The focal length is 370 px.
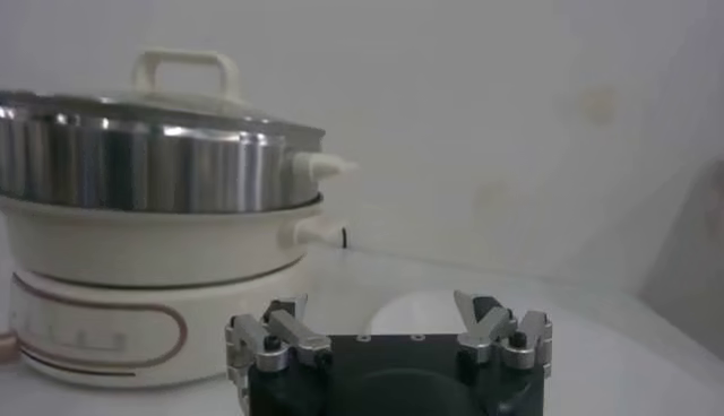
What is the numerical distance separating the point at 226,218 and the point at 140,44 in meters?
0.656

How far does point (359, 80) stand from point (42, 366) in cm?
58.9

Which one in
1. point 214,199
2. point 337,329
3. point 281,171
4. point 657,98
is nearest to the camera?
point 214,199

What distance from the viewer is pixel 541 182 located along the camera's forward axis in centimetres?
67.8

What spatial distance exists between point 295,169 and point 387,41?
44.5 centimetres

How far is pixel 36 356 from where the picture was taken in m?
0.292

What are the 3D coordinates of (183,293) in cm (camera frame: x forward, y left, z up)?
(29.1, 14.2, -6.2)

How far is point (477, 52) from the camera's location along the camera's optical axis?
0.650 metres

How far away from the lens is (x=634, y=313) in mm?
573

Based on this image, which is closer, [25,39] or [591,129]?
[591,129]

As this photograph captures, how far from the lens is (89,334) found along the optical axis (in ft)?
0.912

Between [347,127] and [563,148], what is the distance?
0.394m

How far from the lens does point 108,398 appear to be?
289 millimetres

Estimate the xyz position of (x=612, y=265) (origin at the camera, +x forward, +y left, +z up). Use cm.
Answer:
(68.3, -45.8, -9.3)

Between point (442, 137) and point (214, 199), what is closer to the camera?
point (214, 199)

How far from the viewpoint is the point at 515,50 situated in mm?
645

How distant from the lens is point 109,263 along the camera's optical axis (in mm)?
271

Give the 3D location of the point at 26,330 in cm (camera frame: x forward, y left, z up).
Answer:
(29.1, 26.7, -9.1)

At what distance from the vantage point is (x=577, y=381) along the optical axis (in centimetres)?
35.9

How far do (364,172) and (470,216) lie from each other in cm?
21.5

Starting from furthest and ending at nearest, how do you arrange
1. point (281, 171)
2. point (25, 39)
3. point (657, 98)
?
point (25, 39)
point (657, 98)
point (281, 171)

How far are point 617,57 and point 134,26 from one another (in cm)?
90.1

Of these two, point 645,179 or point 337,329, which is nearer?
point 337,329
